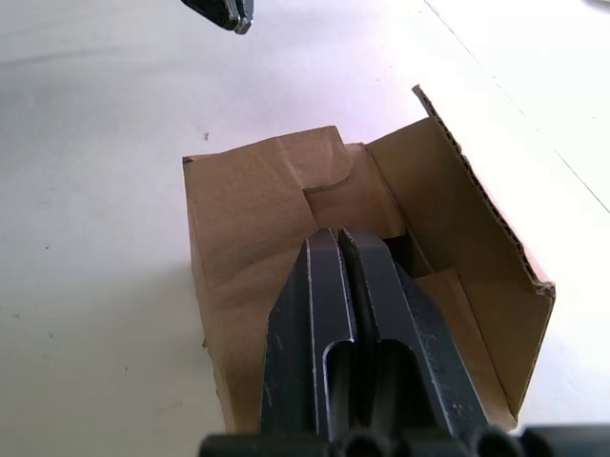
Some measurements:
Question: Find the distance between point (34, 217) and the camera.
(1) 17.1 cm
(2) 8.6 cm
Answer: (1)

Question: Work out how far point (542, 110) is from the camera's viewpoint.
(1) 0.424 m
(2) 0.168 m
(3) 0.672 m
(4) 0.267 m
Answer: (4)

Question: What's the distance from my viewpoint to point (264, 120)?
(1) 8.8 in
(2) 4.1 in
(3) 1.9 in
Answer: (1)

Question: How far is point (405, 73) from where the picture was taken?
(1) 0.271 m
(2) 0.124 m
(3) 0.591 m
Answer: (1)

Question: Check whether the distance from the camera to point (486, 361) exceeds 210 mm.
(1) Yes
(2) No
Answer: (2)

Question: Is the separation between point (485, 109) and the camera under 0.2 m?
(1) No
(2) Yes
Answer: (1)

